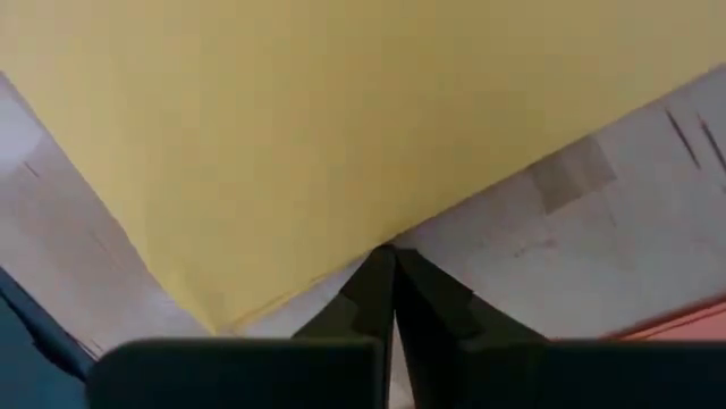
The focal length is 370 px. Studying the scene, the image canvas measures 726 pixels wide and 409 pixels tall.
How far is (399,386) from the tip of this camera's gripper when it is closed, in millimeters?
40

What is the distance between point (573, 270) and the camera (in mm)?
97

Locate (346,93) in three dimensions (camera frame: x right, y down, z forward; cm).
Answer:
(-0.4, -2.7, 8.8)

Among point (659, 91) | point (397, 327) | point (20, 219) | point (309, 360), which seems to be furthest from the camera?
point (20, 219)

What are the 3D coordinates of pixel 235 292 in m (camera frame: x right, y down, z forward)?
(-0.039, 0.027, 0.113)

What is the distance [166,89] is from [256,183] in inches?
1.34

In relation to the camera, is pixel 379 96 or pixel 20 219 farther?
pixel 20 219

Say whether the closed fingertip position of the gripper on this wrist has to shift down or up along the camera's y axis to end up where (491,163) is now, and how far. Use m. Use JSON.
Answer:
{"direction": "up", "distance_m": 0.029}

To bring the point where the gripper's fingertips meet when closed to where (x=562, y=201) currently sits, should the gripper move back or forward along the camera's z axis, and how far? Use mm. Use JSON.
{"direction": "back", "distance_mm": 19}

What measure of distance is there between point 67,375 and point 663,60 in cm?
21.7

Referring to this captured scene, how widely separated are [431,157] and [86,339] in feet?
0.48

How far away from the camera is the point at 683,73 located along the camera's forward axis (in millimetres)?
76

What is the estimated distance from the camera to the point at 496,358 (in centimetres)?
4.6

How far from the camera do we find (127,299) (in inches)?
5.10

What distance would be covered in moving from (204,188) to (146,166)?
0.061 feet

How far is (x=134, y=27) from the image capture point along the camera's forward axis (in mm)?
93

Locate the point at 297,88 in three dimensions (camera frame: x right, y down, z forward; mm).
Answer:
(-16, -29, 90)

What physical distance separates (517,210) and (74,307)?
15.6 centimetres

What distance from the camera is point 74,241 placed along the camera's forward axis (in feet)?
0.41

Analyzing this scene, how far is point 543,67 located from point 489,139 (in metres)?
0.02

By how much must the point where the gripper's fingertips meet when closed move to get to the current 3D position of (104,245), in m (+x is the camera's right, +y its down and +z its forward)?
(-0.097, -0.005, 0.013)

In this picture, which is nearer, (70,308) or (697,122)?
(697,122)

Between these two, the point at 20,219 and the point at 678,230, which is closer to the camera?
the point at 678,230

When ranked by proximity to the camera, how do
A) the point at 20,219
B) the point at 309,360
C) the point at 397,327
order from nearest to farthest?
1. the point at 309,360
2. the point at 397,327
3. the point at 20,219

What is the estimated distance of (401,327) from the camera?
0.303 feet

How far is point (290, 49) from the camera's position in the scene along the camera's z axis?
8.8cm

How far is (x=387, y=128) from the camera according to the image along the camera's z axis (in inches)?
3.52
